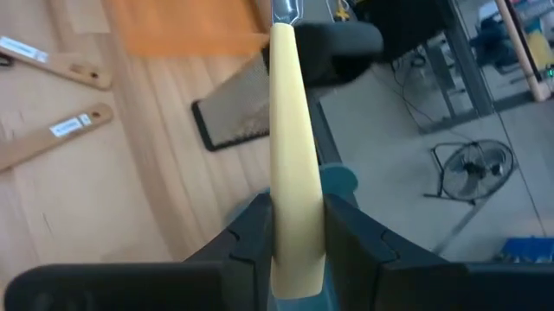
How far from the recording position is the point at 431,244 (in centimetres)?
231.3

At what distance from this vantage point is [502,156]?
2216mm

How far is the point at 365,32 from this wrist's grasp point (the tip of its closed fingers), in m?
0.221

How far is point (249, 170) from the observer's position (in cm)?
44.2

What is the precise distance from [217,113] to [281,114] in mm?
268

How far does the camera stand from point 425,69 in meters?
2.853

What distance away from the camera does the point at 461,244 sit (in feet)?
8.536

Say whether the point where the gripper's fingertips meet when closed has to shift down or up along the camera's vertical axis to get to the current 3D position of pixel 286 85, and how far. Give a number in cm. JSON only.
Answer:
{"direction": "up", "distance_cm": 5.1}

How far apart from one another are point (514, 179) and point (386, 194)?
2.673 metres

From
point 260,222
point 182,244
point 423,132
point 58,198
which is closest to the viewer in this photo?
point 260,222

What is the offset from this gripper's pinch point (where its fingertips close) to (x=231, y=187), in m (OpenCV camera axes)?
(-0.074, 0.028, 0.309)

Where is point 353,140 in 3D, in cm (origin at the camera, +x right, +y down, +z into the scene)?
(57.2, -12.0, 202.7)

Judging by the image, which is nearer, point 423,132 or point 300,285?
point 300,285

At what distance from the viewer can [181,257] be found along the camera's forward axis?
0.355 metres

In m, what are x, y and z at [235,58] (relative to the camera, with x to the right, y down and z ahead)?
(-0.067, -0.168, 0.475)

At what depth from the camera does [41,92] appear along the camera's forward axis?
0.311 m

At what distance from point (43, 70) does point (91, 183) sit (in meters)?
0.140

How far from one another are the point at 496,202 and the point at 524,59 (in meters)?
1.972

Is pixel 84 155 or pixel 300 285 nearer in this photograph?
pixel 300 285

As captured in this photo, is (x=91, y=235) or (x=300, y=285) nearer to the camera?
(x=300, y=285)

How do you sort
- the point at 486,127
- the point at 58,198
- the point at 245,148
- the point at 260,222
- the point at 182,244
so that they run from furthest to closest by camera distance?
the point at 486,127
the point at 245,148
the point at 182,244
the point at 58,198
the point at 260,222

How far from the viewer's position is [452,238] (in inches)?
99.52

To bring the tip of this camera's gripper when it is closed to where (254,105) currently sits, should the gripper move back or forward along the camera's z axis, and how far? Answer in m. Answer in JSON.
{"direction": "forward", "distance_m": 0.198}

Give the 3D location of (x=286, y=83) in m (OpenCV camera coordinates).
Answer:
(0.006, -0.033, 0.126)

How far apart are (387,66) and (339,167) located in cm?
248.3

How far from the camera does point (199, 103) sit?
40.3 centimetres

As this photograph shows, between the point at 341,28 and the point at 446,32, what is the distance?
8.206 ft
